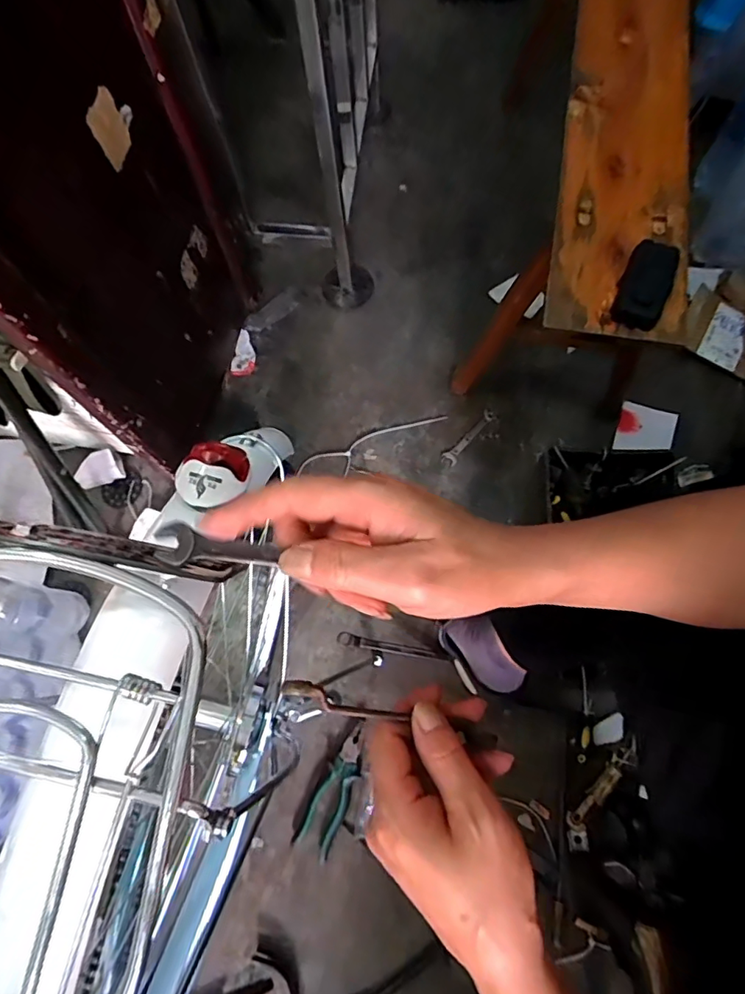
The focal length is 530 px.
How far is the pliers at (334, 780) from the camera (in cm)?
79.4
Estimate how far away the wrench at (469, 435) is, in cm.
98.8
